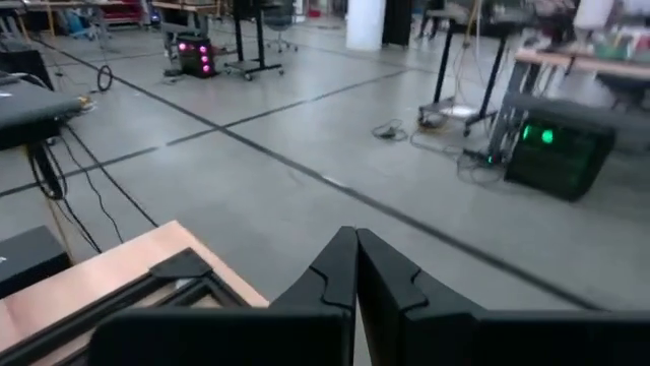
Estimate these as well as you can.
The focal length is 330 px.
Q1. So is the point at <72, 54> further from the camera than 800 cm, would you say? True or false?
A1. False

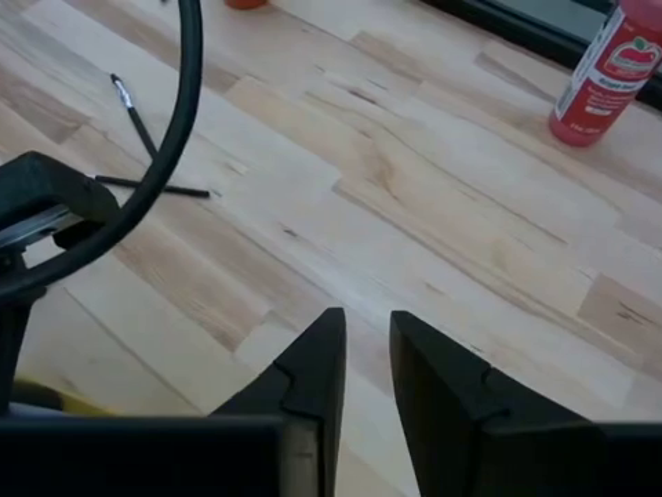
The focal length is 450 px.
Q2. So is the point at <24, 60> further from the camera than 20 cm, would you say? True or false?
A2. True

